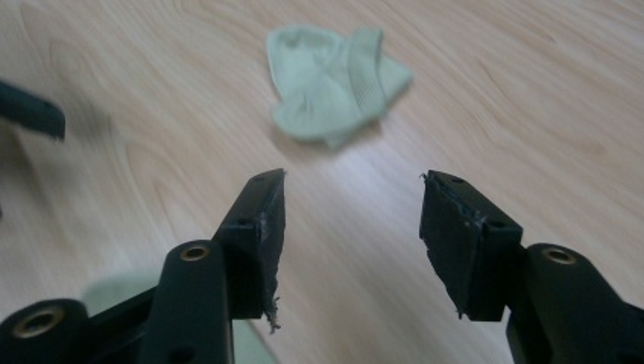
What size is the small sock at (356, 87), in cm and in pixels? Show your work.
Actual span: about 8.8 cm
Edge pixels: (277, 87), (404, 87)
Span in pixels = 404 - 277 = 127 px
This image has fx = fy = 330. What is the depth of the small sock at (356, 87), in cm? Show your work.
Distance from the camera = focal length * actual span / span in pixels = 330 * 8.8 / 127 = 22.9 cm
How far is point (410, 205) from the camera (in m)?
0.194
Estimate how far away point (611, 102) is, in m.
0.221
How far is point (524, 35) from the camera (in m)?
0.248
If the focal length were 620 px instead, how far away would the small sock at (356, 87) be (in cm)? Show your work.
Distance from the camera = focal length * actual span / span in pixels = 620 * 8.8 / 127 = 43.0 cm
